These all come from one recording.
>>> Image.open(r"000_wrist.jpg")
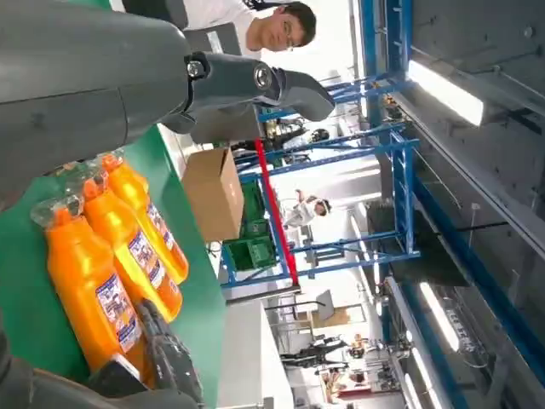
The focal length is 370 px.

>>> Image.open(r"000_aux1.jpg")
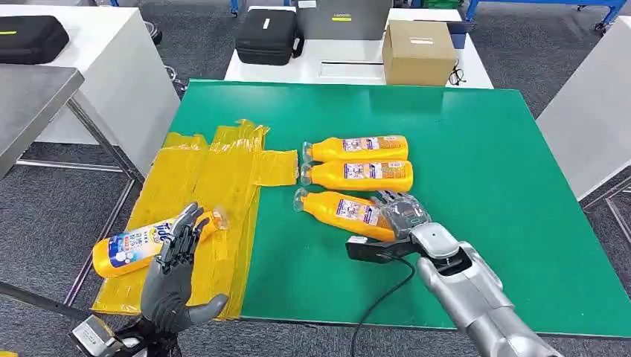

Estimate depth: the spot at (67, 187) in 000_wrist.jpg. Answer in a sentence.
The distance from the camera to the spot at (67, 187) in 000_wrist.jpg comes out to 46.4 centimeters.
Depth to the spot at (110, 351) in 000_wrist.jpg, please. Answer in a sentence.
The distance between the lens and the spot at (110, 351) in 000_wrist.jpg is 40.8 centimeters.
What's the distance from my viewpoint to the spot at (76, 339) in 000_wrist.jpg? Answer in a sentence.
By my estimate, the spot at (76, 339) in 000_wrist.jpg is 42.8 centimeters from the camera.
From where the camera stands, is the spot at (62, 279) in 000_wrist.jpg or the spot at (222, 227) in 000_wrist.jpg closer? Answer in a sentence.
Measured from the camera, the closer of the spot at (62, 279) in 000_wrist.jpg and the spot at (222, 227) in 000_wrist.jpg is the spot at (62, 279) in 000_wrist.jpg.
